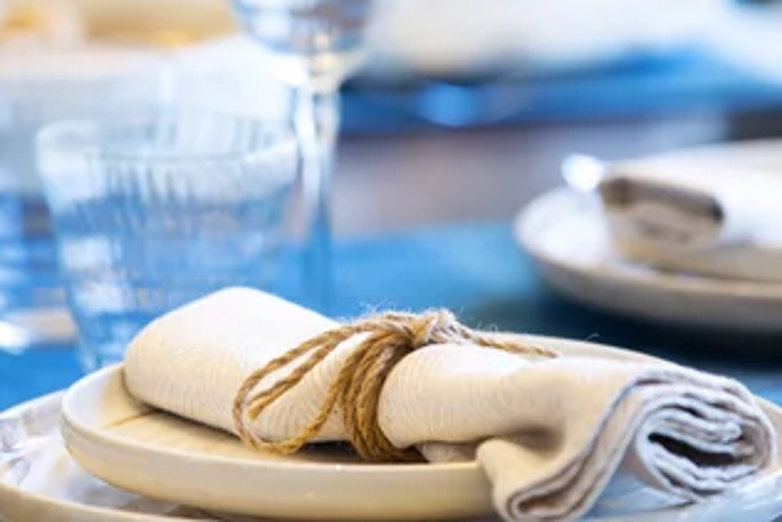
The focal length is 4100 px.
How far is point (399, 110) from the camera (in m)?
1.95
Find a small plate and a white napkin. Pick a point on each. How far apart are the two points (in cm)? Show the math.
Small plate: pixel (268, 476), depth ≈ 111.0 cm
White napkin: pixel (473, 406), depth ≈ 111.1 cm
Offset across the image ≈ 5.9 cm
Depth offset = 111.1 - 111.0 = 0.1 cm
Total distance = √(offset across the image² + depth offset²) = √(5.9² + 0.1²) = 5.9 cm
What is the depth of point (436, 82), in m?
1.99
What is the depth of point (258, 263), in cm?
138.0
